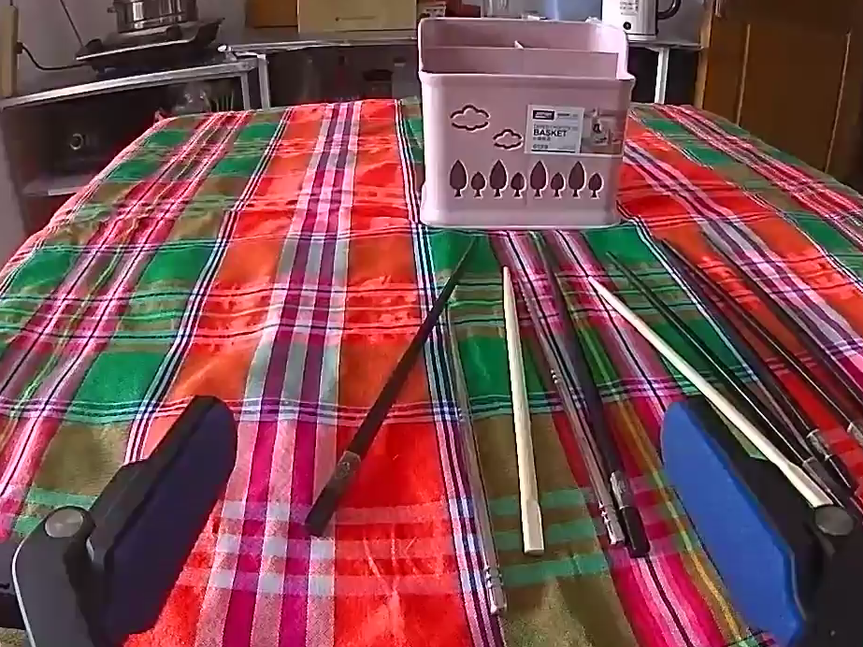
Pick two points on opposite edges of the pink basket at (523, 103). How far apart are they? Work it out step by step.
True size ≈ 13.7 cm
Opposite edges: (424, 122), (625, 122)
Apparent size = 625 - 424 = 201 px
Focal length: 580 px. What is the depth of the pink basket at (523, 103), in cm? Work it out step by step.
Depth = focal length · true size / apparent size = 580 · 13.7 / 201 = 39.5 cm
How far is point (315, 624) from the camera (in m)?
0.148
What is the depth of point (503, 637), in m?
0.146
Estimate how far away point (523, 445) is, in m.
0.220
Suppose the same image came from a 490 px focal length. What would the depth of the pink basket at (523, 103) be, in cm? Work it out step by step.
Depth = focal length · true size / apparent size = 490 · 13.7 / 201 = 33.4 cm
